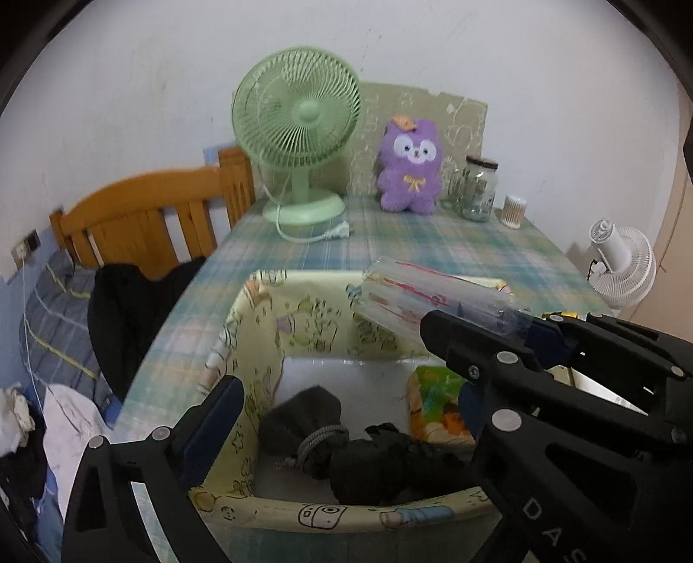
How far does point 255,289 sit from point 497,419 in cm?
16.7

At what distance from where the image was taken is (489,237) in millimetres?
467

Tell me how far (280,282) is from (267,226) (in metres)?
0.336

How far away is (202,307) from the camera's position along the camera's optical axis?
0.992 ft

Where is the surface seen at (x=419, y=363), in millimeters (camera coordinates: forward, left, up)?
(231, -63, -54)

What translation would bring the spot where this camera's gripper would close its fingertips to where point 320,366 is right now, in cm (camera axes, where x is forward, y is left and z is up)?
(10.0, 2.5, -2.1)

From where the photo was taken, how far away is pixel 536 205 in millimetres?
597

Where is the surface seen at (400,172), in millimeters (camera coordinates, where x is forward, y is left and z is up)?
(489, -104, 264)

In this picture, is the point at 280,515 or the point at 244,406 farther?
the point at 244,406

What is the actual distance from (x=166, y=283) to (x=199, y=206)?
11.09 inches

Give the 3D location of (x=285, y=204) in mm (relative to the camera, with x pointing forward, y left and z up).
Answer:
(506, 130, 200)

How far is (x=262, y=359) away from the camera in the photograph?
0.605 feet

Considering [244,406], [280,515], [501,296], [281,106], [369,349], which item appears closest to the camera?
[280,515]

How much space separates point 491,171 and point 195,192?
70.1 cm

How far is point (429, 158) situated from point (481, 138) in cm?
18.8

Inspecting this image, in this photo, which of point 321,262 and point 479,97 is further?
point 479,97

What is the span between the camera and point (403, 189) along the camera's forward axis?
1.636ft

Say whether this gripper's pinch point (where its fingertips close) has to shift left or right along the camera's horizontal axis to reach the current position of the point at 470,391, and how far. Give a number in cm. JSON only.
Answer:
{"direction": "right", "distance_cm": 4.1}

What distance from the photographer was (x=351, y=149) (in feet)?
1.781

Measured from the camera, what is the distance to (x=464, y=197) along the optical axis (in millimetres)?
510

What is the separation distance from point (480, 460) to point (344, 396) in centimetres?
17.1

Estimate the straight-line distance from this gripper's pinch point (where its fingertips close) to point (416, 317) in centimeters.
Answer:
4.5

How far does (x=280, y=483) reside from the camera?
150 millimetres

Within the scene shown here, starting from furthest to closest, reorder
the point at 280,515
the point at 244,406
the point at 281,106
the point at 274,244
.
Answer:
1. the point at 274,244
2. the point at 281,106
3. the point at 244,406
4. the point at 280,515

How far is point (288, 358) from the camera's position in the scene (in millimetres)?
233

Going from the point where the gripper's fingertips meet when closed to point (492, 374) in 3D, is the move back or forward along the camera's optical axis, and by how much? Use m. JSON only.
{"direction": "back", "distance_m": 0.064}

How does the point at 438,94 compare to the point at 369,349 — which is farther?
the point at 438,94
